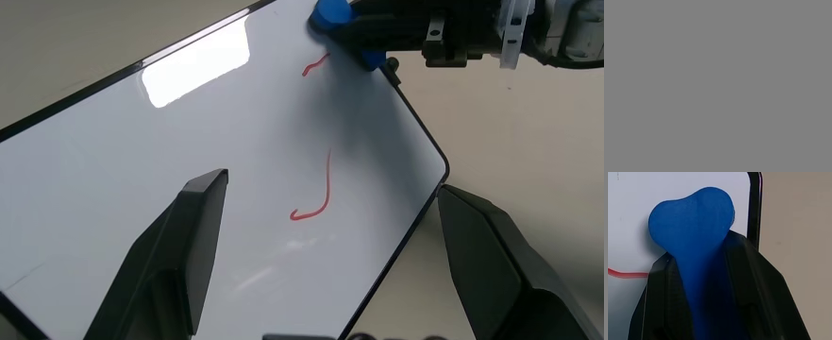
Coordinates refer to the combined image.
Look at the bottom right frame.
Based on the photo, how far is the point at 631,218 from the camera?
0.511 feet

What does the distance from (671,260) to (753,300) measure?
0.148 feet

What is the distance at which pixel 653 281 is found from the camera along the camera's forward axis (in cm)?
11.0

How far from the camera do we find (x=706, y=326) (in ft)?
0.423

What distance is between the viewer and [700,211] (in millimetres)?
126

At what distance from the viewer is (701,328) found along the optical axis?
0.129 m

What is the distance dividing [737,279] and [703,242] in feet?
0.107

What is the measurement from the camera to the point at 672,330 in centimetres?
9.0

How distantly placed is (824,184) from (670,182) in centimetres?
8.8

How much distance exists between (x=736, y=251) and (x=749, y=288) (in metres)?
0.021

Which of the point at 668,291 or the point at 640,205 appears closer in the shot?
the point at 668,291

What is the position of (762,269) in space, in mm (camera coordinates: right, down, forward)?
(15, 4, 104)

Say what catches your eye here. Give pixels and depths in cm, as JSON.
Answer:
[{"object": "short red stroke", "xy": [612, 271], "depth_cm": 15.8}, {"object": "eraser", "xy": [692, 228], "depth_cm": 12.6}]

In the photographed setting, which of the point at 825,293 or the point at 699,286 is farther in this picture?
the point at 825,293

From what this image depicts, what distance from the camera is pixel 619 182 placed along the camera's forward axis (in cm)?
15.3

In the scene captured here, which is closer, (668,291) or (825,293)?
(668,291)

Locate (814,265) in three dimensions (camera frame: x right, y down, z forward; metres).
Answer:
(0.055, 0.005, 0.177)

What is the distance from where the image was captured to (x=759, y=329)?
0.280ft
